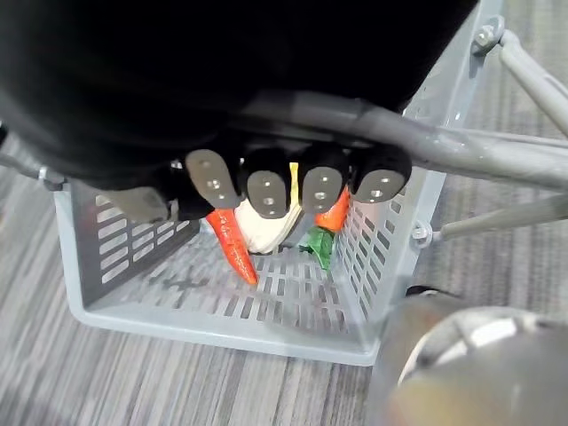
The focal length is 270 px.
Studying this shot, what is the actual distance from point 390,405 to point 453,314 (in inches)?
2.53

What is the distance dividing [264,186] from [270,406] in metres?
0.628

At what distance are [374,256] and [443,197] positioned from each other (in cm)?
43.3

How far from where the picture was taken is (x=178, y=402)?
1.956 feet

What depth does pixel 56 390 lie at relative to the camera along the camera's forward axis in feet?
2.144

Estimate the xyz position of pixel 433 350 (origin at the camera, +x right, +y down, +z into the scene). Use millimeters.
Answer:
(86, 69, 147)

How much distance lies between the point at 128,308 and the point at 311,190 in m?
0.232

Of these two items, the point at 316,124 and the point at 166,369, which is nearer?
the point at 316,124

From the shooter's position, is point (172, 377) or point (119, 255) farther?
point (172, 377)

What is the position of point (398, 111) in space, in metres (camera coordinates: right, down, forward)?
(0.033, -0.031, 0.073)

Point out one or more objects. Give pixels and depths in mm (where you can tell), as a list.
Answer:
- green leaf [319, 246]
- basket [124, 267]: 271 mm
- pale vegetable [266, 232]

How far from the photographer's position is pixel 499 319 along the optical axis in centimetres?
14.0

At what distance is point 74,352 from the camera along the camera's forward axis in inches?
26.48

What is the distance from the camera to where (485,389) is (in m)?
0.121

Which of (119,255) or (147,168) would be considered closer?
(147,168)

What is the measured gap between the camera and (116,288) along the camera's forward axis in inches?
10.43

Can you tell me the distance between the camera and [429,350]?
0.486 ft

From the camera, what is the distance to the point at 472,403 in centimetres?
12.1
